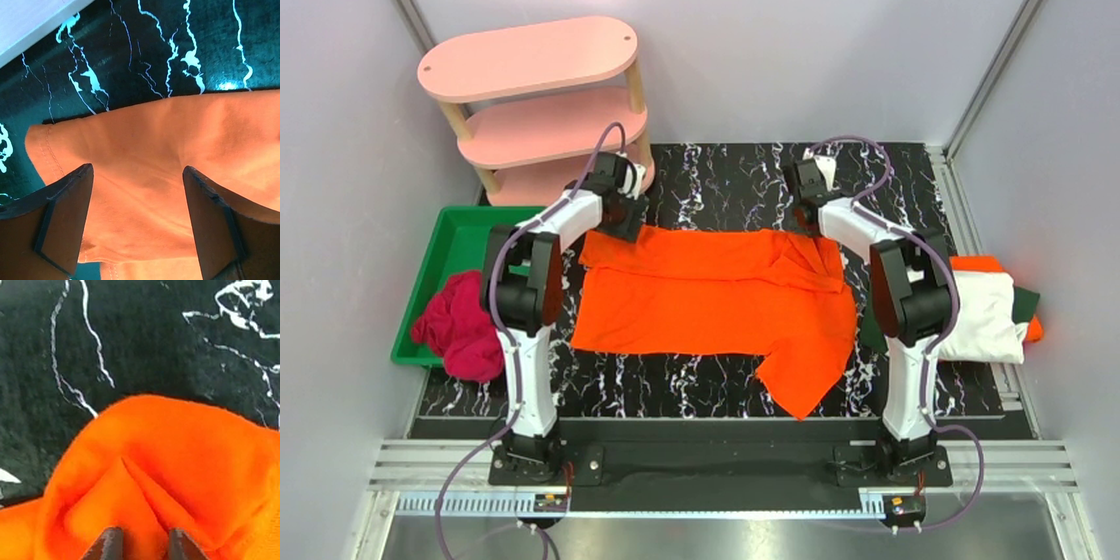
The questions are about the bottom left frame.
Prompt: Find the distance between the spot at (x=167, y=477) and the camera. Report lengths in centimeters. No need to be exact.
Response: 16 centimeters

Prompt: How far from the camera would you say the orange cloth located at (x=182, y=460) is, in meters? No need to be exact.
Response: 0.16 meters

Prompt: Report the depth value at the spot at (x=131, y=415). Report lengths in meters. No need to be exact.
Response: 0.16 meters

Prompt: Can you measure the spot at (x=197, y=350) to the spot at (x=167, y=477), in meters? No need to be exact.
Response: 0.05 meters

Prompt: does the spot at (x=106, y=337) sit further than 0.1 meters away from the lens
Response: yes

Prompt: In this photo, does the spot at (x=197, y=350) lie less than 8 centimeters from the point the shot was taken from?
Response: no

